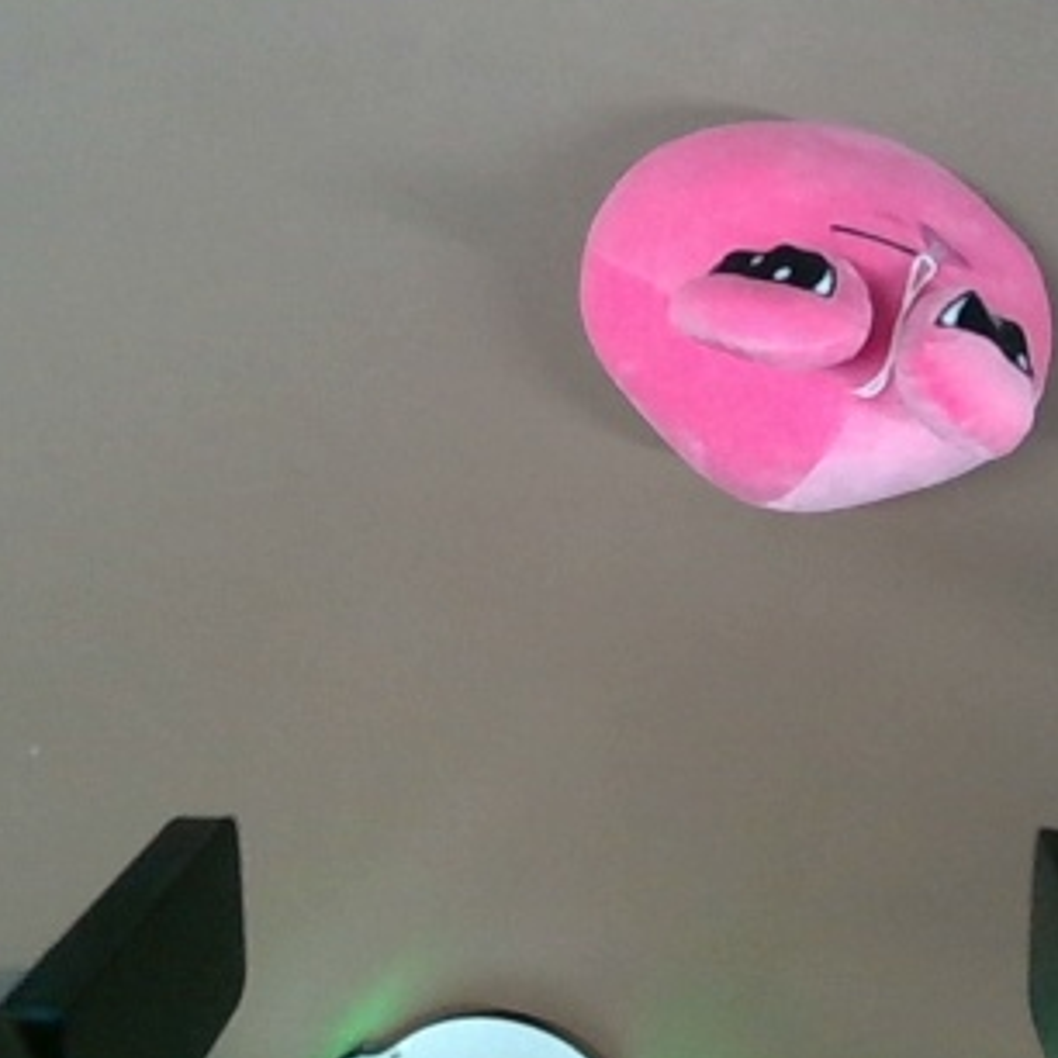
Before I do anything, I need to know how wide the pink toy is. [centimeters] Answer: ~18.1 cm
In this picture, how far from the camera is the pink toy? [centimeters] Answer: ~41.2 cm
